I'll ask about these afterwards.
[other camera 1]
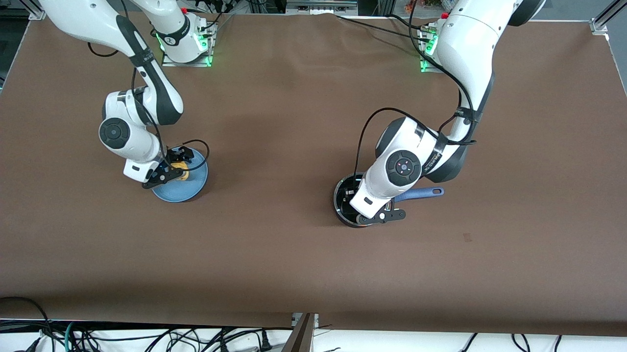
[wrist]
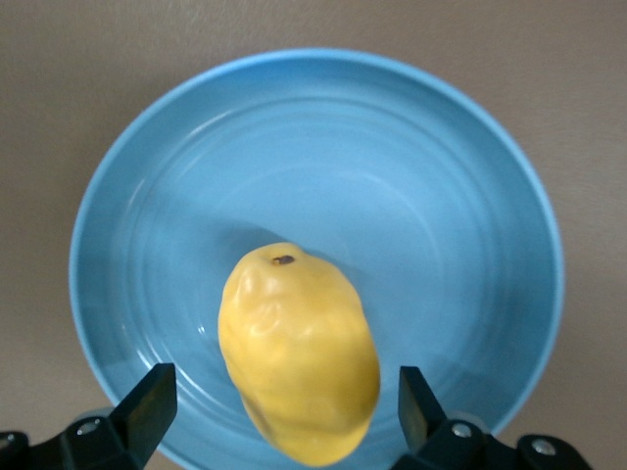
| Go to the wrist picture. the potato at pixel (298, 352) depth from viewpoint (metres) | 0.123 |
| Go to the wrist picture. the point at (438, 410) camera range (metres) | 0.116 |
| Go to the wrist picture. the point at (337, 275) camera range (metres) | 0.141 |
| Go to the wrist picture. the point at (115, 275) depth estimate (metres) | 0.162 |
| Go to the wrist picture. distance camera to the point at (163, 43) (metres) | 0.152 |
